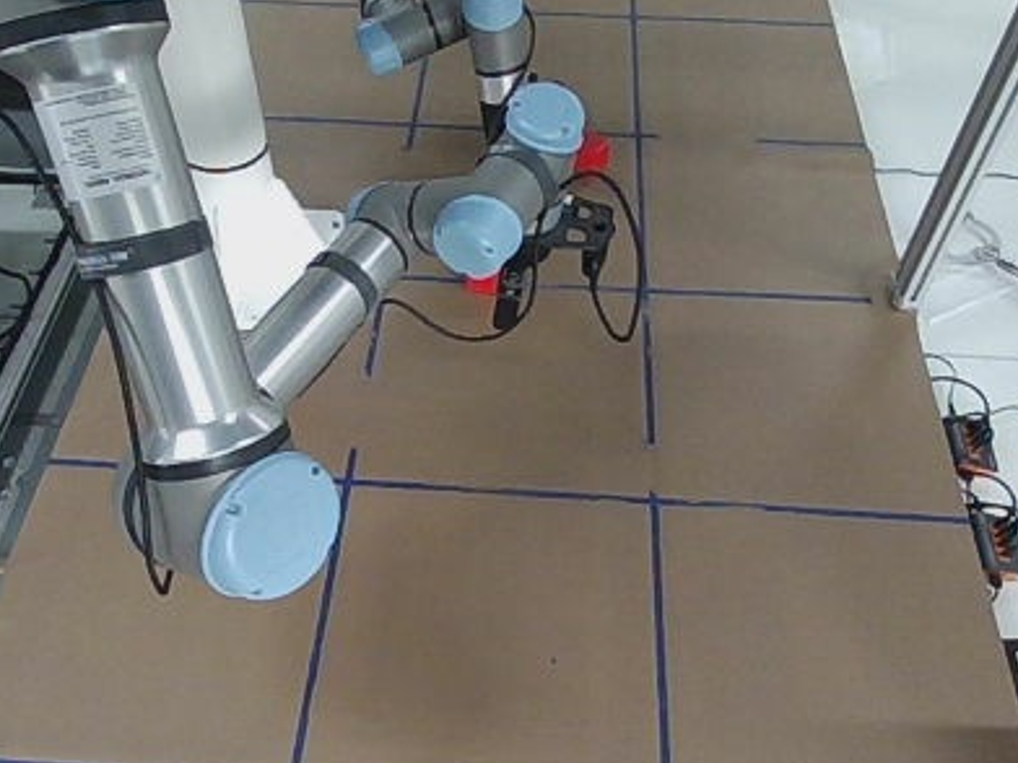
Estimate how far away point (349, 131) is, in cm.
170.6
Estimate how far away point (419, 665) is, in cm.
110.6
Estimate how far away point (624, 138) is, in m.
1.70
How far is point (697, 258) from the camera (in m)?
1.51
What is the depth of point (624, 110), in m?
1.75
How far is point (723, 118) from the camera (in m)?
1.73
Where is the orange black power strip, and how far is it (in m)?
(998, 530), 1.293 m
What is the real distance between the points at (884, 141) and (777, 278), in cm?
61.4
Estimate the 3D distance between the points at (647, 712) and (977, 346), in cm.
92.9
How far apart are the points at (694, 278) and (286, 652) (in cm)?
85.1
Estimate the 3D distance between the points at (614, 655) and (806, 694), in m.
0.22
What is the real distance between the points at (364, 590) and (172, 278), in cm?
57.1
